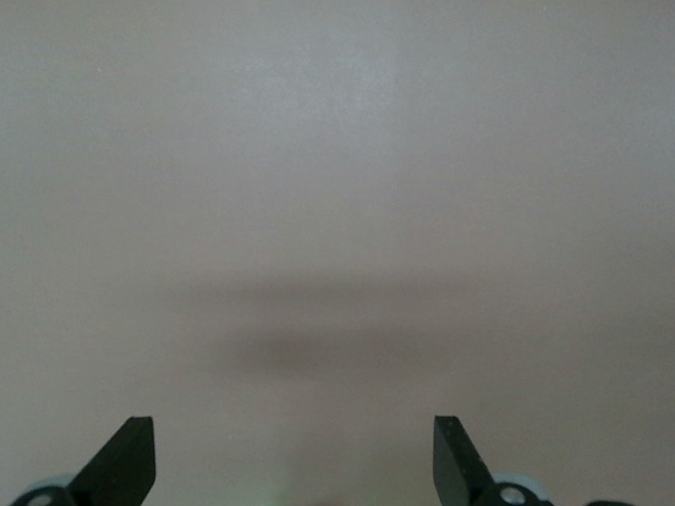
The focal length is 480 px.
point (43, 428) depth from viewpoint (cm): 68.8
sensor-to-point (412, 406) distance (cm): 68.9
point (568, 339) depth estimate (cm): 67.2
